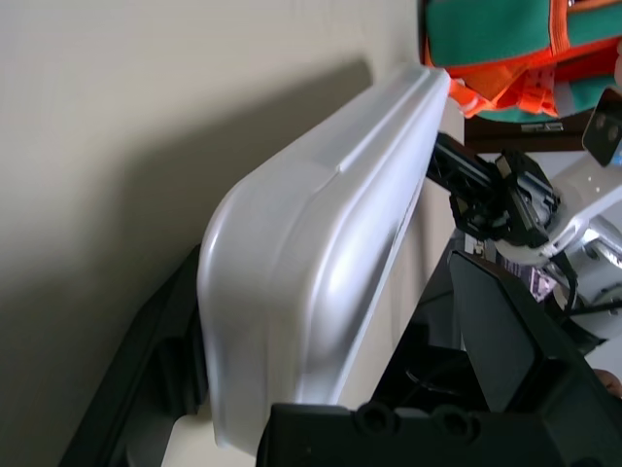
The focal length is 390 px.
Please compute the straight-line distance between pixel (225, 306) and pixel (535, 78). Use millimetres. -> About 378 millimetres, straight-line.
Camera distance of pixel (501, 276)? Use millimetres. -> Pixel (501, 276) sits about 99 millimetres away.
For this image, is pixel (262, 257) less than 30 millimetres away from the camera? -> no
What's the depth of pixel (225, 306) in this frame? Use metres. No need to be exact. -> Roughly 0.08 metres.
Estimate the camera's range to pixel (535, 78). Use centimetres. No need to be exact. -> Roughly 34 centimetres from the viewpoint.
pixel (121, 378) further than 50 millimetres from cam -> yes
